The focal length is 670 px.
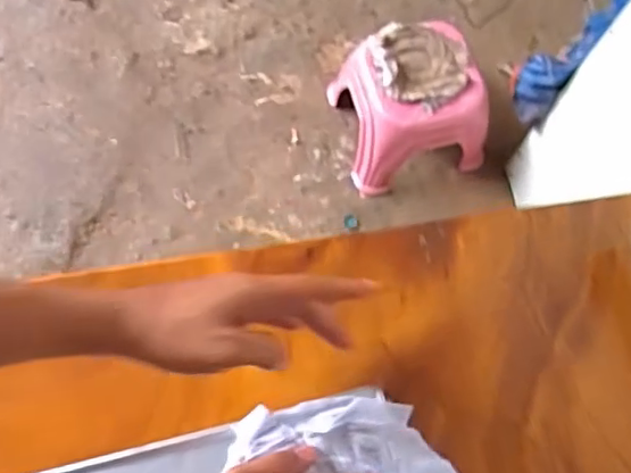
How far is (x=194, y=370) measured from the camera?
401 mm

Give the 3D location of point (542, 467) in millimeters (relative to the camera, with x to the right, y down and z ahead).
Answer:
(178, 181, 523)

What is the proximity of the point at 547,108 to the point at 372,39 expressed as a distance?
0.368m

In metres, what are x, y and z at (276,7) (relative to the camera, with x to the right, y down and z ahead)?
(-0.099, -0.585, 1.703)

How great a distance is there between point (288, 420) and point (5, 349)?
233 mm

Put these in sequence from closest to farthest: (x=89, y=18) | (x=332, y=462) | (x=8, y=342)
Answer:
(x=8, y=342), (x=332, y=462), (x=89, y=18)

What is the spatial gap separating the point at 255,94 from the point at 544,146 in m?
0.697

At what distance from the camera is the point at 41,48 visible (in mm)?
1692

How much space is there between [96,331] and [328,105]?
4.097 ft

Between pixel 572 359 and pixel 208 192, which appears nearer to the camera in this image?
pixel 572 359

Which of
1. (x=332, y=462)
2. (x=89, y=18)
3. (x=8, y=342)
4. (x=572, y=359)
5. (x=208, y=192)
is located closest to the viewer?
(x=8, y=342)

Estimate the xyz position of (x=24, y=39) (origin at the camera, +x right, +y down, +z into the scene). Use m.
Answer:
(-0.747, -0.506, 1.712)

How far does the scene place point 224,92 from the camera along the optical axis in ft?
5.380

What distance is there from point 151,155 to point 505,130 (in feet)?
2.701

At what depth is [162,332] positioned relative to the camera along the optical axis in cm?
38.6

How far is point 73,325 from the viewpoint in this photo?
375 millimetres

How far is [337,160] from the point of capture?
1.510 meters

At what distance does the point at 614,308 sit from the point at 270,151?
40.91 inches

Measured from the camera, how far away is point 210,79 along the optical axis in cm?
160.0

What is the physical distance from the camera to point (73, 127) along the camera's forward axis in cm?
155.4

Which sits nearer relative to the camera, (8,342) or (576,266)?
(8,342)

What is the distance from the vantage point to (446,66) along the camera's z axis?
133.7 cm

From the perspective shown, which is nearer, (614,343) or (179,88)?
(614,343)
